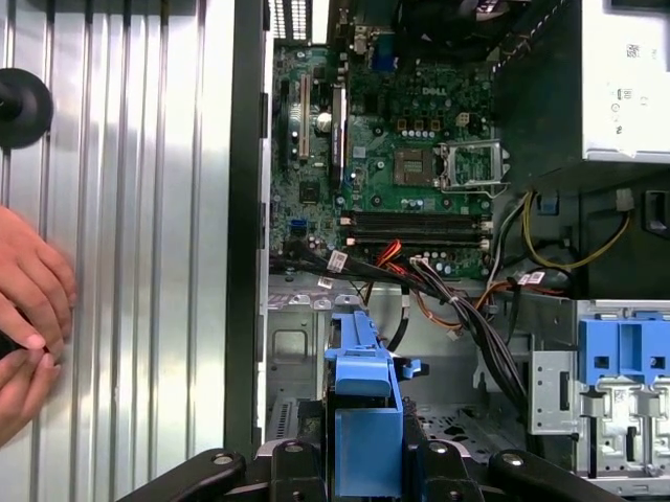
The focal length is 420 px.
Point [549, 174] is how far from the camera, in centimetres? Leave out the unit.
35.7
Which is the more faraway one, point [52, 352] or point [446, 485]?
point [52, 352]
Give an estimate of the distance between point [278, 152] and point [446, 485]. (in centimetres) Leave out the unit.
38.4
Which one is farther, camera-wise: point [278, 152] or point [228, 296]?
point [278, 152]
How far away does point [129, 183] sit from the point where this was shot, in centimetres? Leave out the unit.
43.9
